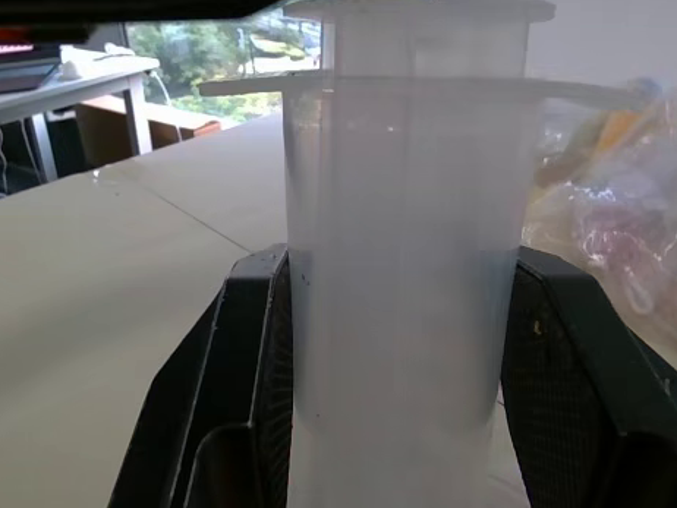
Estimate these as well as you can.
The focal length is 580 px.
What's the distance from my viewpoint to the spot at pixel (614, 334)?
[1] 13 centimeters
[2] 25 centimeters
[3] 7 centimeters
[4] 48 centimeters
[3] 7 centimeters

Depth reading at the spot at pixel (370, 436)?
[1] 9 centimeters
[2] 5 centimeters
[1] 9 centimeters

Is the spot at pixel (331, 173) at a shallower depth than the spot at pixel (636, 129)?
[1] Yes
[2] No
[1] Yes

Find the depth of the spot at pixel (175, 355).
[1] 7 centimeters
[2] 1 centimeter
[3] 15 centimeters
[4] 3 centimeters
[1] 7 centimeters

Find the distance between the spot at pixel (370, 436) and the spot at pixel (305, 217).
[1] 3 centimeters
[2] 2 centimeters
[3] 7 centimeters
[1] 3 centimeters

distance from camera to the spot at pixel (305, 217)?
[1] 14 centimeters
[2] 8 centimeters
[2] 8 centimeters

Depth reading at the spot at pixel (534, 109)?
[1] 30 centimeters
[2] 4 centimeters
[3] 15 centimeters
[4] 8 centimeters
[4] 8 centimeters

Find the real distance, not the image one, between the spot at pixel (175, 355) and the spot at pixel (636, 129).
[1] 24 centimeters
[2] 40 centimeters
[2] 40 centimeters

